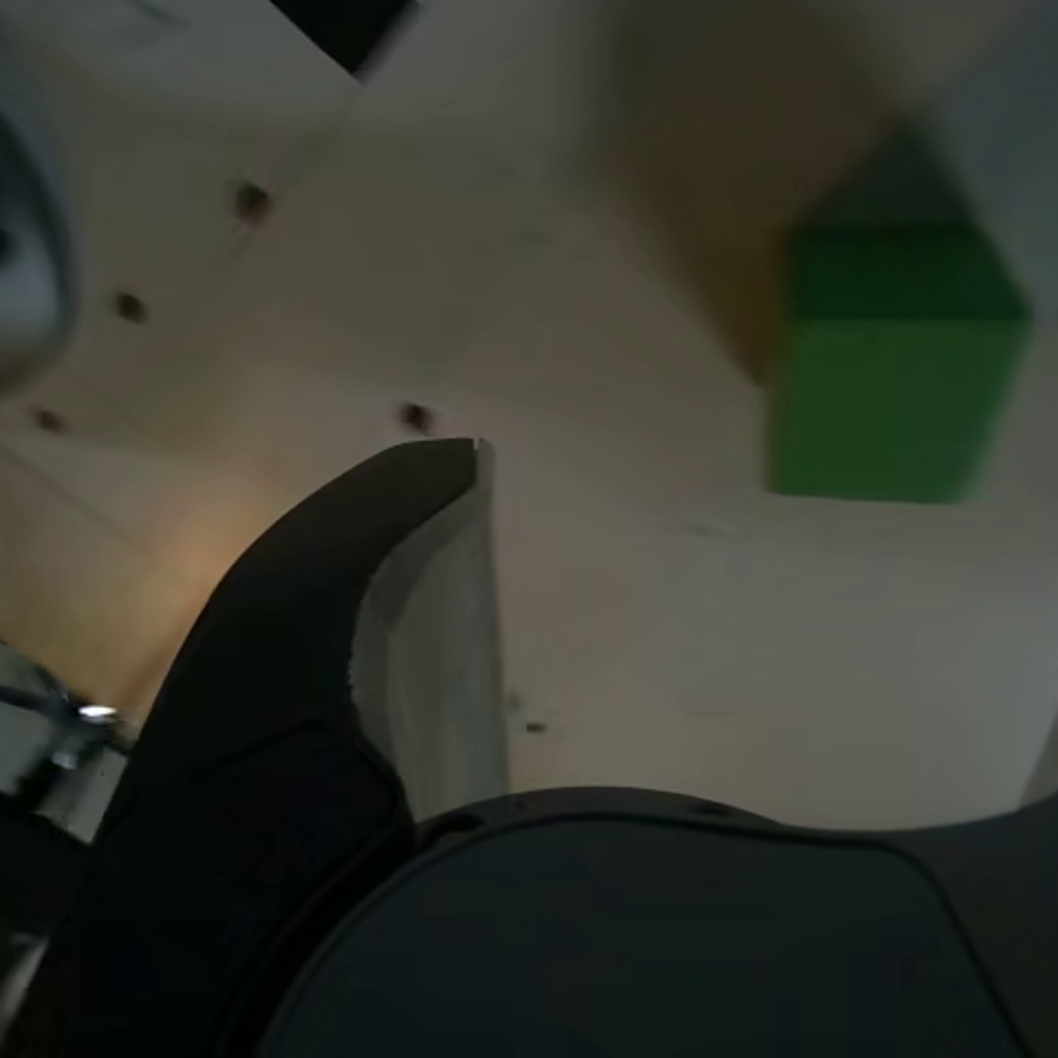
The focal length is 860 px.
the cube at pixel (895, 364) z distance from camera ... 15.2 cm.
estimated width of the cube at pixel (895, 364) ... 3.9 cm.
